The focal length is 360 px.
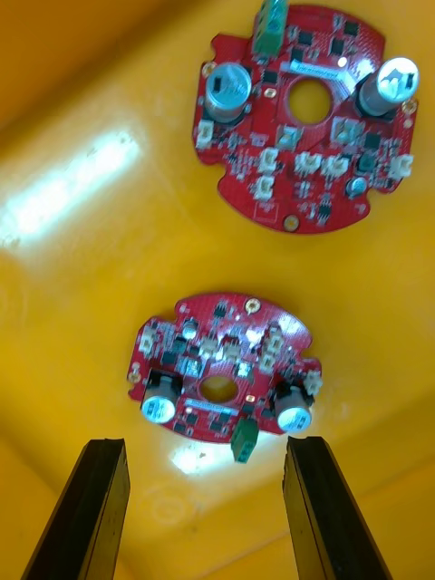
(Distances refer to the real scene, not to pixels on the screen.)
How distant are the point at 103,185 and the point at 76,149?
1.8cm

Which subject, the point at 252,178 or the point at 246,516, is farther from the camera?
the point at 246,516

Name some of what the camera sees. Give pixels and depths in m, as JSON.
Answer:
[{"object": "round red circuit board", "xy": [223, 368], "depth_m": 0.172}]

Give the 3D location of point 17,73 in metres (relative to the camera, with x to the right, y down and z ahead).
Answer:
(-0.069, -0.075, 0.127)

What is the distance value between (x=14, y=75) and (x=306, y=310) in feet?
0.511

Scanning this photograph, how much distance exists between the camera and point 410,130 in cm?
14.6

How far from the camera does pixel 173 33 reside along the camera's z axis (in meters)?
0.143

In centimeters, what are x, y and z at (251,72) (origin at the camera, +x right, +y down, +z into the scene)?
(1.7, -8.3, 14.1)

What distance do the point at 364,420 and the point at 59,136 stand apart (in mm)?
208

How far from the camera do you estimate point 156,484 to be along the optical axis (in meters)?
0.202

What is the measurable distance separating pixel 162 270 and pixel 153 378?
0.170 feet

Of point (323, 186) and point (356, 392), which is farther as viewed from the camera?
point (356, 392)

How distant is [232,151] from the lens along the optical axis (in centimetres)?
14.4

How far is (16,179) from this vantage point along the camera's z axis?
15.6cm

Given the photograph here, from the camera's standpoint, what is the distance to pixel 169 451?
7.70 inches

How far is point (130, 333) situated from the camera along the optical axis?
176 mm

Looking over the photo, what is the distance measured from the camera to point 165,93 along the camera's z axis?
148 millimetres

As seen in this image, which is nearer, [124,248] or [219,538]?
[124,248]
